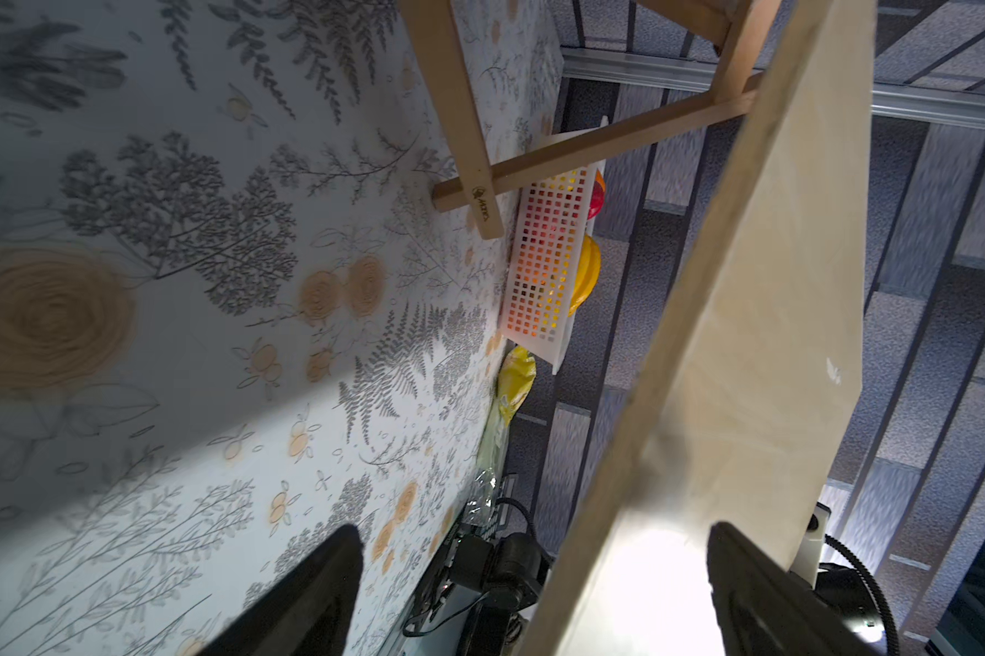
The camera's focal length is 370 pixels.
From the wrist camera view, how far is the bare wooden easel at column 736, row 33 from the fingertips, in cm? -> 28.6 centimetres.
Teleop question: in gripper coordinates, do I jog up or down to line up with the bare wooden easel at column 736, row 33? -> Up.
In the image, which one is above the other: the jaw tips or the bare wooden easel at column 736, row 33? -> The bare wooden easel at column 736, row 33.
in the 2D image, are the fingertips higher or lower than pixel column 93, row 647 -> Higher.
